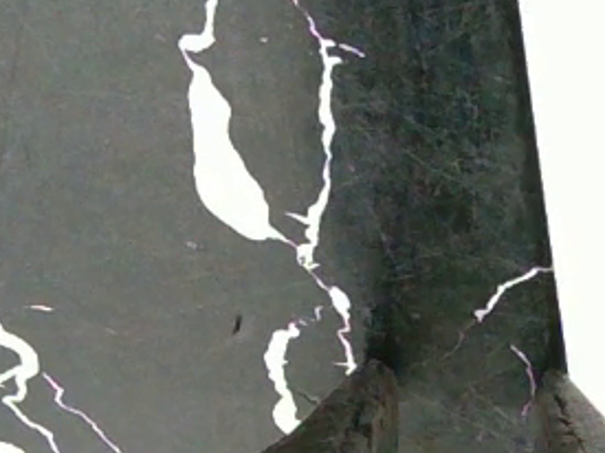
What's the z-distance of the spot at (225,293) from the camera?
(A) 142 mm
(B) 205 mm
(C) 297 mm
(A) 142 mm

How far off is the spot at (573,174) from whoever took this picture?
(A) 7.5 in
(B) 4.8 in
(B) 4.8 in

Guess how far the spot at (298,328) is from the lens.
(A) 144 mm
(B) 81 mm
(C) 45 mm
(A) 144 mm

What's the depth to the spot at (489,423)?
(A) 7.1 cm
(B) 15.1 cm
(B) 15.1 cm

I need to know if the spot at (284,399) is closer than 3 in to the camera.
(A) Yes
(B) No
(B) No

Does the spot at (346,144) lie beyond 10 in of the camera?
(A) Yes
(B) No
(B) No

